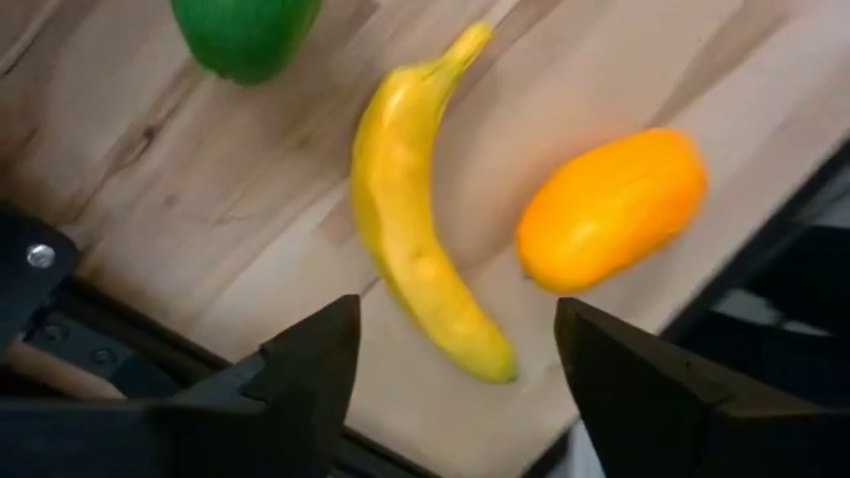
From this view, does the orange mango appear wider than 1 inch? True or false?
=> true
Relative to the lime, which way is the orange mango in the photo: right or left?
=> right
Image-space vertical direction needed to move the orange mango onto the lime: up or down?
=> up
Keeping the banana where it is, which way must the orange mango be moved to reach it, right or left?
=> left
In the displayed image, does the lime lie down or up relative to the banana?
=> up
